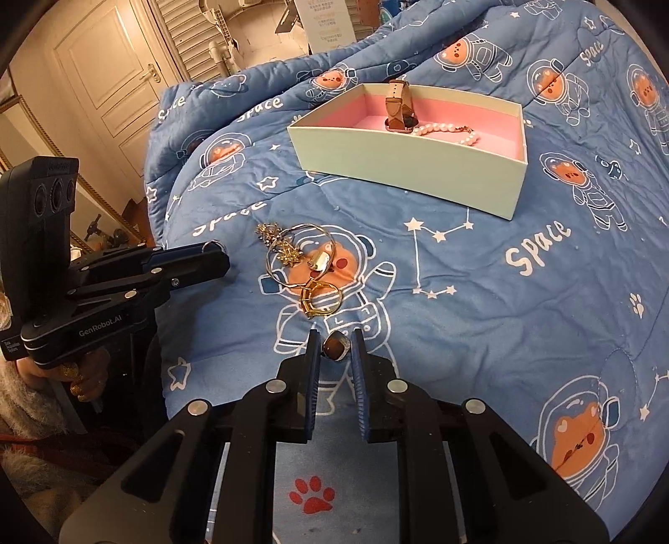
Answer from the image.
So how far away from us is the spot at (233, 238) in this picture? In mm, please. -> Close to 200mm.
Which is farther out, the spot at (231, 212) or the spot at (486, 362)? -> The spot at (231, 212), I'd say.
The spot at (294, 351) — depth? In mm, please. -> Looks like 132mm.
Camera-to-spot at (167, 252) range? In mm, please. -> Roughly 152mm from the viewpoint.
Determine whether the spot at (477, 329) is located at a distance greater than 300mm from the camera. True or false? -> False
